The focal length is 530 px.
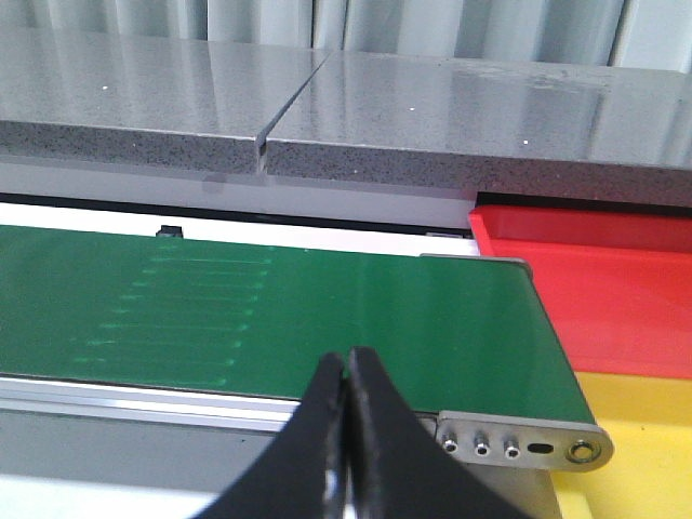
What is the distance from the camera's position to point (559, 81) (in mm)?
863

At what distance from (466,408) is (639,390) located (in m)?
0.152

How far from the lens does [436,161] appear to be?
516 millimetres

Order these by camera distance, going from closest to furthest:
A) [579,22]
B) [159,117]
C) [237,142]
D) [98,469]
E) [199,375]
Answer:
[199,375], [98,469], [237,142], [159,117], [579,22]

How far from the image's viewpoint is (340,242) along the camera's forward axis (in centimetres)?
54.2

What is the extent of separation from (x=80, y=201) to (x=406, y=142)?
0.359 m

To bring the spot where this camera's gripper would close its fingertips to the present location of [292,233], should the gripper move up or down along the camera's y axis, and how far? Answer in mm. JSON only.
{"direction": "up", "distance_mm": 47}

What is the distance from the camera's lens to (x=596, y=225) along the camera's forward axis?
1.788ft

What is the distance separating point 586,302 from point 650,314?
1.98 inches

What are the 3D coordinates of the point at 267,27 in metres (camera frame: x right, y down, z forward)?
(-0.150, -0.439, 1.072)

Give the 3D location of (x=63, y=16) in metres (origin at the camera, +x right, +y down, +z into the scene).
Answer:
(-0.579, -0.477, 1.113)

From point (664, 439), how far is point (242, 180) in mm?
418

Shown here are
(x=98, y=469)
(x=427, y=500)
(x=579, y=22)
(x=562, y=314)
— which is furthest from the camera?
(x=579, y=22)

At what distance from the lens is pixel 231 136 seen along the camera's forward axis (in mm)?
522

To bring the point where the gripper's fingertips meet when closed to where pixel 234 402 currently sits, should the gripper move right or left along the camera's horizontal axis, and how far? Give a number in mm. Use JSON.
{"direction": "left", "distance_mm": 55}

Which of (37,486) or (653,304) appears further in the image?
(653,304)

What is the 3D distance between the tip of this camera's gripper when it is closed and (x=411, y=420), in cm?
3.4

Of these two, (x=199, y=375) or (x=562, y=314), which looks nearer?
(x=199, y=375)

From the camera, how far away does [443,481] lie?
6.7 cm

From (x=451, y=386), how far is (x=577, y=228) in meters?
0.349

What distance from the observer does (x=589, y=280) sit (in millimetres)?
498

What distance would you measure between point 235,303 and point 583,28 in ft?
3.200

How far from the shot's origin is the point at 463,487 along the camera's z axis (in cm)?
6.5

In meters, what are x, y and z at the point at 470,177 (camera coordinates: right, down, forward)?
(0.126, -0.068, 0.522)

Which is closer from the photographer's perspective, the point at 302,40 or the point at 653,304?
the point at 653,304

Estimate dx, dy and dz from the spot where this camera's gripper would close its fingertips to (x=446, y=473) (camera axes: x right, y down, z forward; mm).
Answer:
(10, -3, -48)

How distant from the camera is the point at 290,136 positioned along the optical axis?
0.533 m
